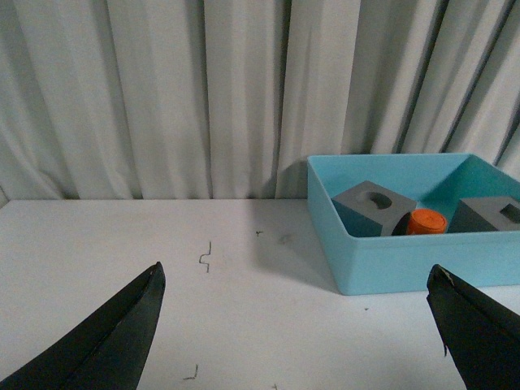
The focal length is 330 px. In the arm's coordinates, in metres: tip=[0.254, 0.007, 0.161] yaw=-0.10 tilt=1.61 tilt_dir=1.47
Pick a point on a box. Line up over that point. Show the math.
Box: pixel (390, 260)
Going straight down, the gripper lands: below the image
Error right in the image ≈ 0.156 m
Error up in the image ≈ 0.232 m
Image right, in the arm's axes = (cos(yaw), sin(yaw)) = (cos(-0.10), sin(-0.10)) = (0.995, -0.100)
Image up, in the arm's axes = (-sin(yaw), cos(yaw)) = (0.100, 0.995)
Move = error right · image right + error up · image up = 0.156 · (0.995, -0.100) + 0.232 · (0.100, 0.995) = (0.178, 0.215) m
Target = tip + move = (0.254, 0.007) + (0.178, 0.215) = (0.432, 0.222) m
Length of the move = √(0.178² + 0.215²) = 0.279 m
Lined up already (within 0.02 m)? 0.279 ≥ 0.02, so no
